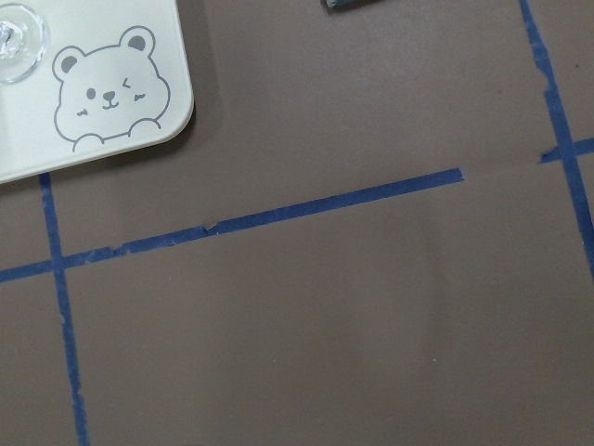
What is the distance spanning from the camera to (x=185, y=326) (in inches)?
13.03

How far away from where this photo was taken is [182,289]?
0.333 m

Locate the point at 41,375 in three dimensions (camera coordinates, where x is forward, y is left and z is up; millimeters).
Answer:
(345, 207, -125)

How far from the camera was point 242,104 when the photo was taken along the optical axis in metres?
0.336

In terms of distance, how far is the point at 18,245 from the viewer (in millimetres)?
356

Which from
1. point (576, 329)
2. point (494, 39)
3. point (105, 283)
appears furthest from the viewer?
point (105, 283)

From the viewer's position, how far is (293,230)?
0.324 meters

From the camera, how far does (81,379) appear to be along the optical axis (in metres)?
0.340

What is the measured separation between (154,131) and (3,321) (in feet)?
0.662

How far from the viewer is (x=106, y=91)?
352mm

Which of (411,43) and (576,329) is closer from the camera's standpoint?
(576,329)

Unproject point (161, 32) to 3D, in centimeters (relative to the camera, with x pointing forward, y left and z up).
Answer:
(34.8, 11.1, 15.4)

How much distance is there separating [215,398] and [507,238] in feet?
0.796

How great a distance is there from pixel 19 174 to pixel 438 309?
1.134 feet

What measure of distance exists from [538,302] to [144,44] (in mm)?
358

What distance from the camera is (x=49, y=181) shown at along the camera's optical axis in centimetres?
35.6

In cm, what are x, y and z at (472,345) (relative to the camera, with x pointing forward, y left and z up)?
(30.0, -12.2, -8.6)

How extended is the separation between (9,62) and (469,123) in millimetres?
381

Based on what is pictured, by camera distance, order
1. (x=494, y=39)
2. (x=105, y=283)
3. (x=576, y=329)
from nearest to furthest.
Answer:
(x=576, y=329), (x=494, y=39), (x=105, y=283)

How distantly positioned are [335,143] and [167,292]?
173 mm

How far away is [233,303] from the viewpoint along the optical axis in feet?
1.072

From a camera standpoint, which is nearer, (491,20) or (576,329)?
(576,329)

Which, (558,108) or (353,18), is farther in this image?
(353,18)
